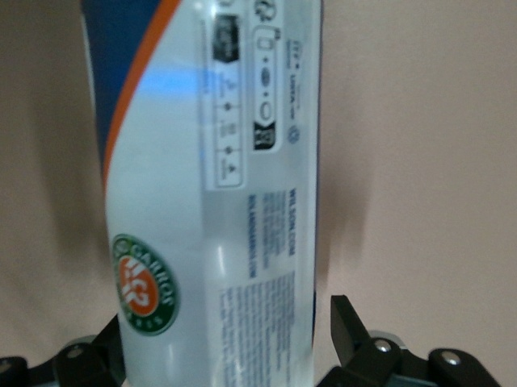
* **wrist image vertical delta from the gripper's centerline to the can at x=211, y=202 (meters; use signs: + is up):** +0.067
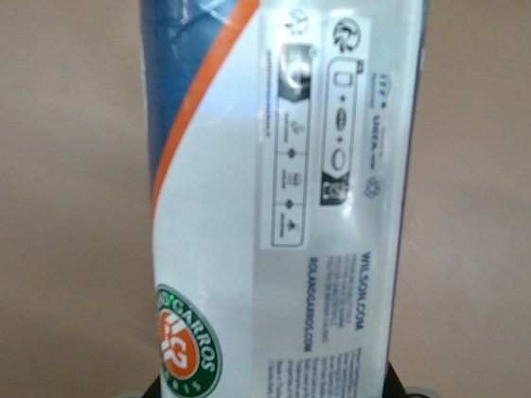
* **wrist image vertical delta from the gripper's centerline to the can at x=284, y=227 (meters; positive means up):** +0.070
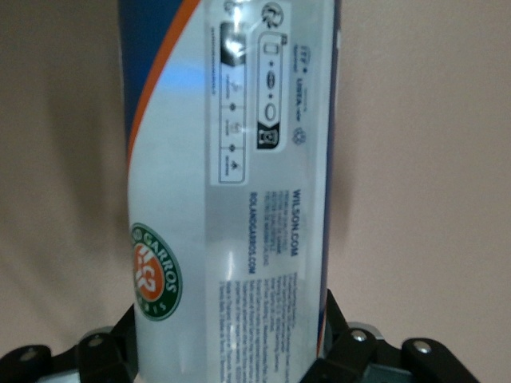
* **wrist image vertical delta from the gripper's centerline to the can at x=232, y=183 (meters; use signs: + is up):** +0.071
